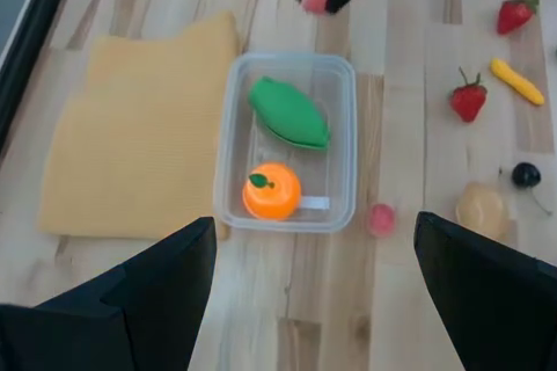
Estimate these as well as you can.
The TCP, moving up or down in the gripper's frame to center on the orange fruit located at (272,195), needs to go 7.9 centimetres down.
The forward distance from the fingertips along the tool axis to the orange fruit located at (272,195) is 20.2 centimetres.
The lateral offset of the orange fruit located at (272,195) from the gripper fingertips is 1.7 centimetres to the left.
